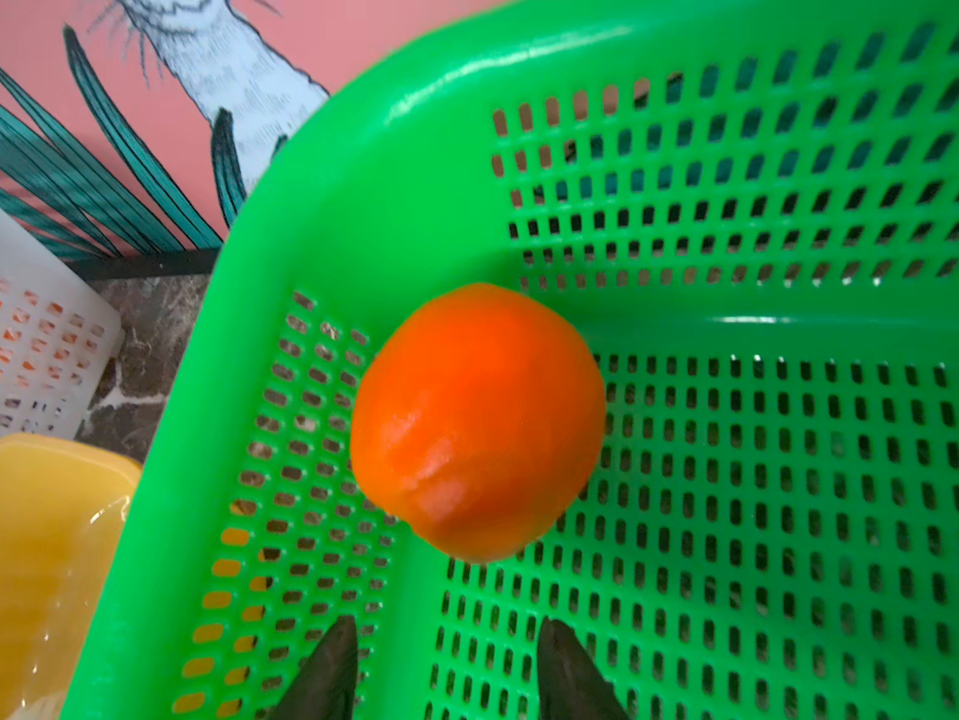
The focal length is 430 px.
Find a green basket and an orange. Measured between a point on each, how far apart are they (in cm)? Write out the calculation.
Green basket: at (770, 182), depth: about 11.6 cm
Orange: at (479, 404), depth: about 10.5 cm
Difference in the image plane: about 9.7 cm
Depth difference = 11.6 - 10.5 = 1.1 cm
Straight-line distance = sqrt(difference in the image plane^2 + depth difference^2) = sqrt(9.7^2 + 1.1^2) = 9.8 cm
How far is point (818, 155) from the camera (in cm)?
11.0
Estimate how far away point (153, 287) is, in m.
0.30
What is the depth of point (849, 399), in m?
0.14
